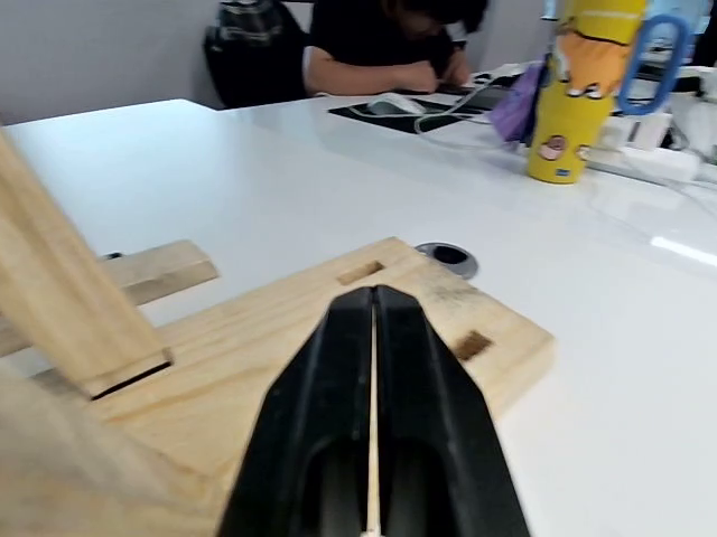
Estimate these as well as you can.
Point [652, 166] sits 45.5 centimetres from the camera.
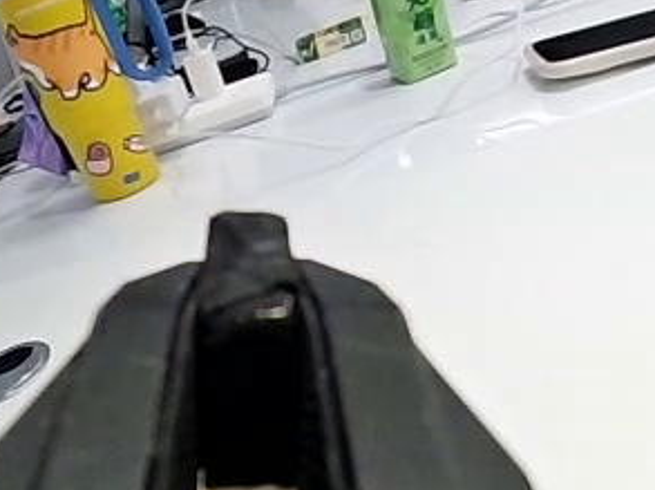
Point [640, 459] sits 22.1 centimetres from the camera.
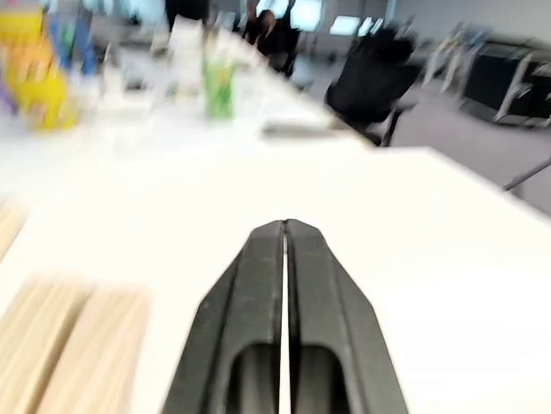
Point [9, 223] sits 30.6 centimetres from the camera.
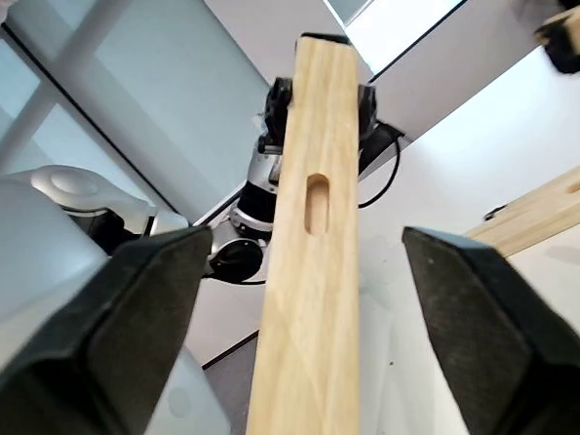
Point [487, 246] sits 6.9 centimetres from the camera.
